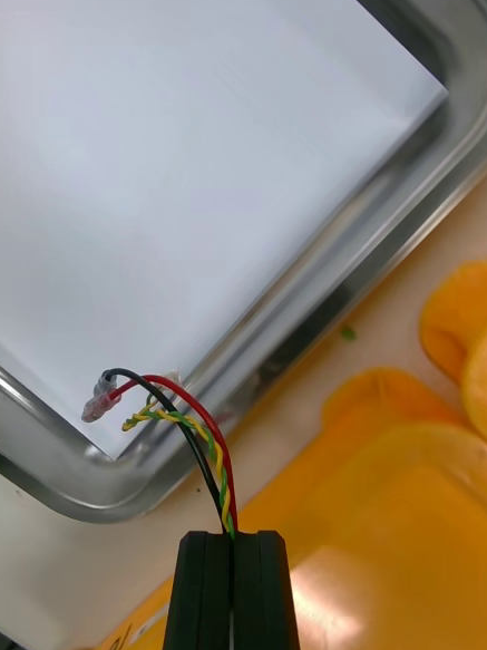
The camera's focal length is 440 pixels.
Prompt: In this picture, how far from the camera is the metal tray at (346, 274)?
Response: Roughly 0.17 m.

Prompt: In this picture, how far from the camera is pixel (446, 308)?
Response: Roughly 0.19 m.

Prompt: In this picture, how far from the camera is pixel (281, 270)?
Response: Roughly 0.19 m.

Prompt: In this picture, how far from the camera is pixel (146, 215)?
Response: Roughly 0.18 m.

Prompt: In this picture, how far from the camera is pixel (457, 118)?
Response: Roughly 0.16 m.

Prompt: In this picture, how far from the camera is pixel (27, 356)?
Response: Roughly 0.21 m.

